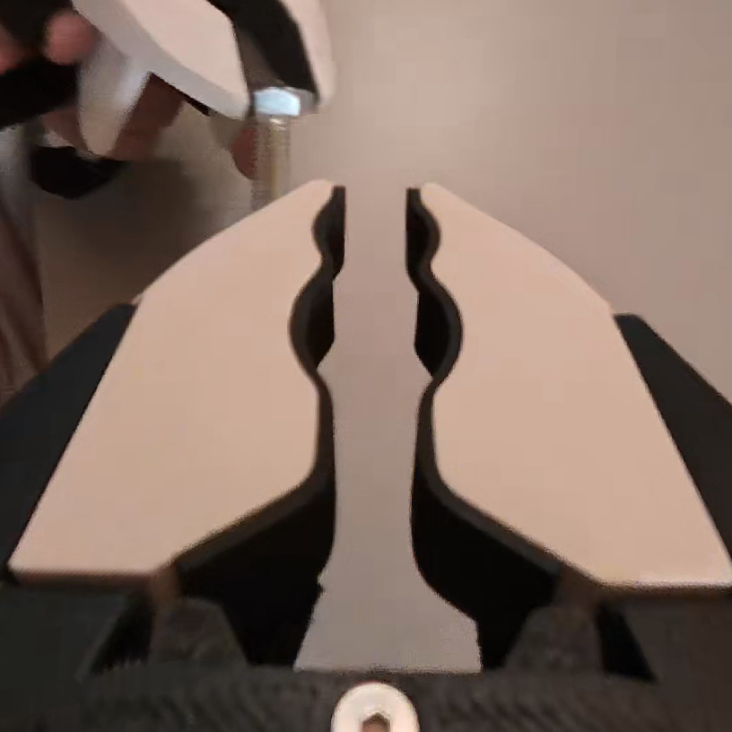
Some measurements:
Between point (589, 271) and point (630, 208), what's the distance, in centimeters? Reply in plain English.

The distance from point (589, 271) to point (630, 208) is 4 centimeters.

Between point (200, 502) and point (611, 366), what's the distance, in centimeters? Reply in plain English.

The distance from point (200, 502) to point (611, 366) is 5 centimeters.

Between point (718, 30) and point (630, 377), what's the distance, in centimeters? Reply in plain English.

The distance from point (718, 30) to point (630, 377) is 34 centimeters.

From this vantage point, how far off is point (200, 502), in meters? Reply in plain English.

In camera coordinates, point (200, 502) has a depth of 0.07 meters.

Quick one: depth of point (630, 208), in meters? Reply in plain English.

The distance from the camera to point (630, 208) is 0.31 meters.

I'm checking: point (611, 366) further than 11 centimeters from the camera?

no

